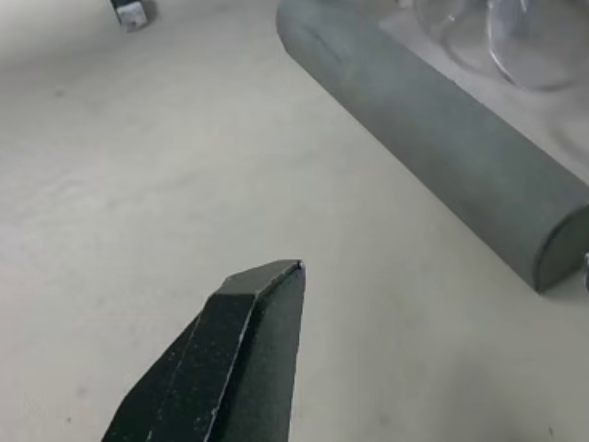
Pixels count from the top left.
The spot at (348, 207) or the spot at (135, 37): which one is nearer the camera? spot at (348, 207)
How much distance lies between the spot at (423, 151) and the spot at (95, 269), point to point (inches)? 3.4
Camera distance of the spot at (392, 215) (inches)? 6.2
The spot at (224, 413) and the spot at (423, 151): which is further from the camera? spot at (423, 151)
